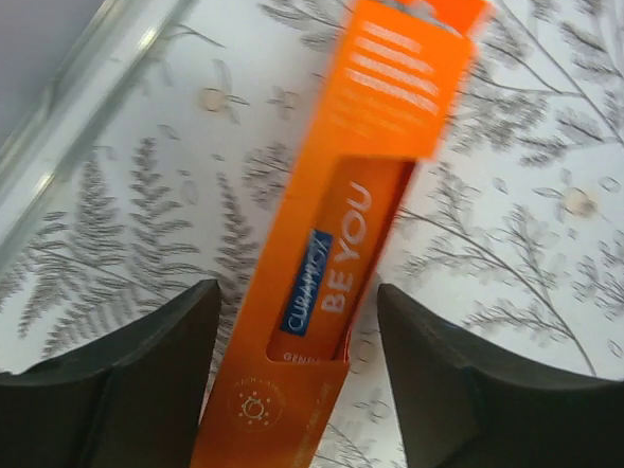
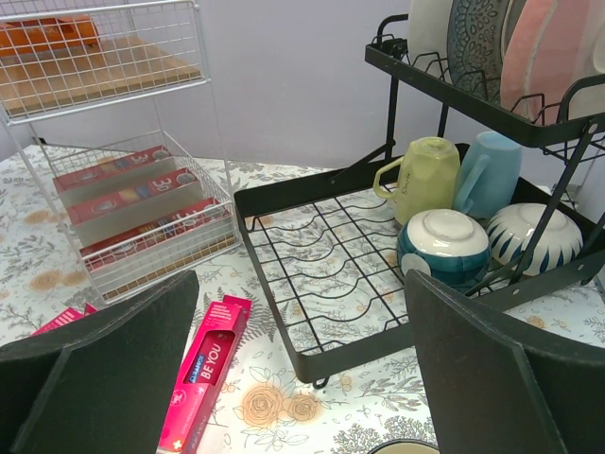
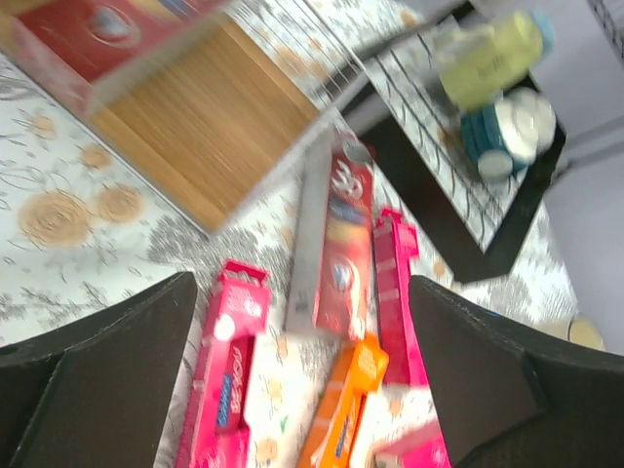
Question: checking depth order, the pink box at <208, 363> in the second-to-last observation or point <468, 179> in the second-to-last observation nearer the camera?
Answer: The pink box at <208, 363> in the second-to-last observation.

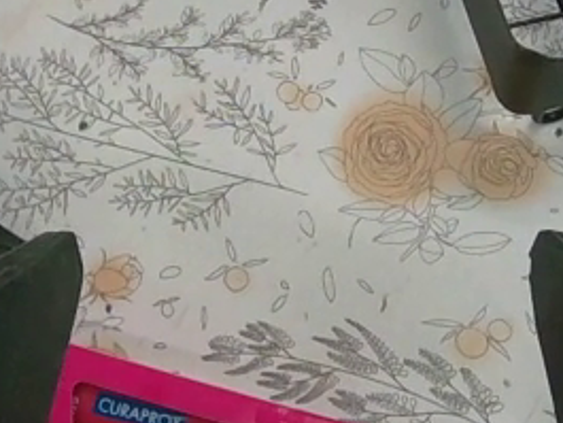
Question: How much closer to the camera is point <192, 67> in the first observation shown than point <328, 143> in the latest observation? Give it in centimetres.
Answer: 18.1 centimeters.

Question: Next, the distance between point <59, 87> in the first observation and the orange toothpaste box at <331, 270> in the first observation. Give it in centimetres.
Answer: 11.6 centimeters.

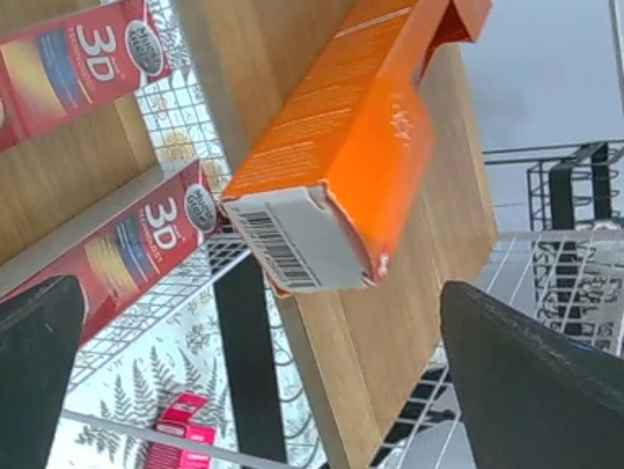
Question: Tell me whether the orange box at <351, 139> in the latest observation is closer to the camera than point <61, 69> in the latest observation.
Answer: Yep.

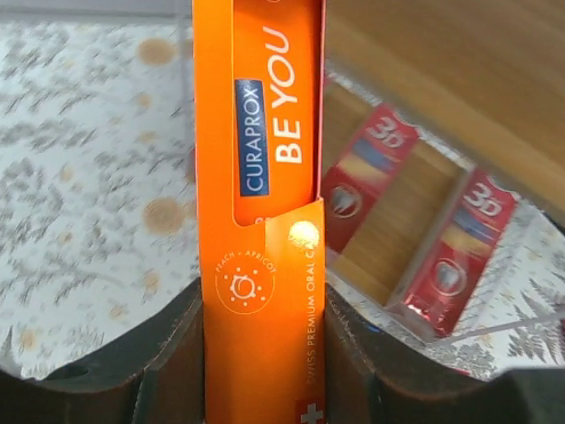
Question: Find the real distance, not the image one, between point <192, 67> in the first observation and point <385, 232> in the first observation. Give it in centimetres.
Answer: 8.8 centimeters.

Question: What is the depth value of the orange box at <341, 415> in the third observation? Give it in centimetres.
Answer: 29.1 centimeters.

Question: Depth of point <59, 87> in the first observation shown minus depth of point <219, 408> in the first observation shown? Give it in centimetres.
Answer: 2.7 centimeters.

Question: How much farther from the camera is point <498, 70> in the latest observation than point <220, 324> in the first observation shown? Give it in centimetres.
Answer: 8.7 centimeters.

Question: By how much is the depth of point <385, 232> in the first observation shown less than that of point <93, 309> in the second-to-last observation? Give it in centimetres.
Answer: 23.8 centimeters.

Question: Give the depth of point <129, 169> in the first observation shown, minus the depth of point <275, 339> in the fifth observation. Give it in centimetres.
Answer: -45.0 centimeters.

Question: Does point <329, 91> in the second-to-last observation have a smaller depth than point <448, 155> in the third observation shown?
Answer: Yep.

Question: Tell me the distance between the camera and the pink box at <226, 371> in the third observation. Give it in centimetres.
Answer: 25.4 centimeters.

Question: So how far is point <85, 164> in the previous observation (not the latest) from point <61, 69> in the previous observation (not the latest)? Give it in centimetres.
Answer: 7.6 centimeters.

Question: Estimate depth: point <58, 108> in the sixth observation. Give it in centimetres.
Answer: 47.1 centimeters.

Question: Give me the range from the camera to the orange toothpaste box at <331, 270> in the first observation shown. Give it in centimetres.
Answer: 12.2 centimeters.

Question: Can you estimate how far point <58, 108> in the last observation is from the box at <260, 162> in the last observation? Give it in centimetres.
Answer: 42.8 centimeters.

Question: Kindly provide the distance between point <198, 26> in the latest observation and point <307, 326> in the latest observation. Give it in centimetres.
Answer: 8.5 centimeters.

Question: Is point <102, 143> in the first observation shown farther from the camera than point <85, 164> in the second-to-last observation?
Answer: Nope.

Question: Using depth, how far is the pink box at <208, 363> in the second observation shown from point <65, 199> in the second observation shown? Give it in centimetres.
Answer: 40.7 centimeters.

